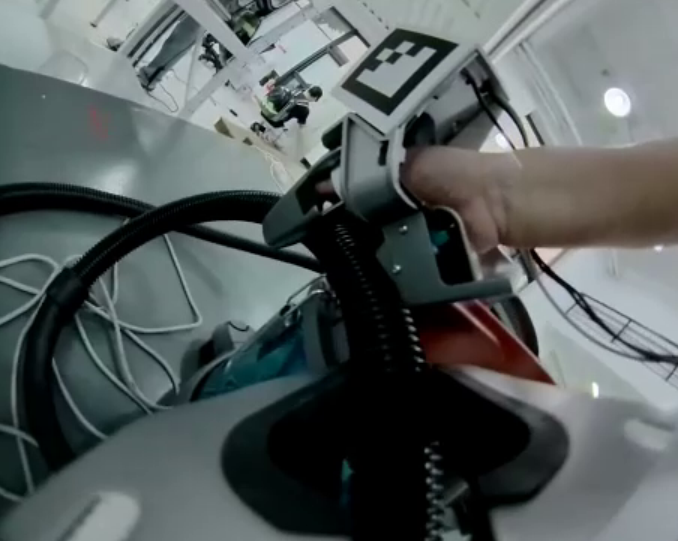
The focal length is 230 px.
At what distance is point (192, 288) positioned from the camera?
47.7 cm

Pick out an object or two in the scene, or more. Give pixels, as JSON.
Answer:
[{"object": "red vacuum cleaner", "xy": [482, 337]}]

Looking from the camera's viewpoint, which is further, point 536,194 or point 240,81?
point 240,81

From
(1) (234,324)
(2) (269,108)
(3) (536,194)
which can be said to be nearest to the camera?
(3) (536,194)

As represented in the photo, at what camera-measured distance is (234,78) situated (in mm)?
3066

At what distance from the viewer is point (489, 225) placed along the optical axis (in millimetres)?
124

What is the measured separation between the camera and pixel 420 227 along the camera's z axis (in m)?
0.11

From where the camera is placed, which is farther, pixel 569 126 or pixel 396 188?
pixel 569 126

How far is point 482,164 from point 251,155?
1408mm

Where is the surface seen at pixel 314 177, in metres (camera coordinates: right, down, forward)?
(-0.019, -0.064, 0.152)

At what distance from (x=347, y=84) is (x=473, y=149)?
10.9cm

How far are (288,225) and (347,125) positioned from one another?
8.1cm

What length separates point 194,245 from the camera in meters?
0.55

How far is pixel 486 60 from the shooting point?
0.08 m

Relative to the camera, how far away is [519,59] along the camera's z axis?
2492mm

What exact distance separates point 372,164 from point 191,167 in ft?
2.71

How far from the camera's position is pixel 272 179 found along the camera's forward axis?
52.20 inches

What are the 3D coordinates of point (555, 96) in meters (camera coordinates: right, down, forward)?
(3.990, -3.413, 2.357)
